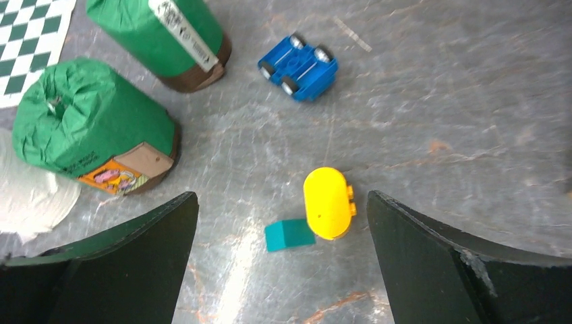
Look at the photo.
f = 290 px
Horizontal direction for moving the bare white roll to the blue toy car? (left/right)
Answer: Right.
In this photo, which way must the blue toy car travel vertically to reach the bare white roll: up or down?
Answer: Down.
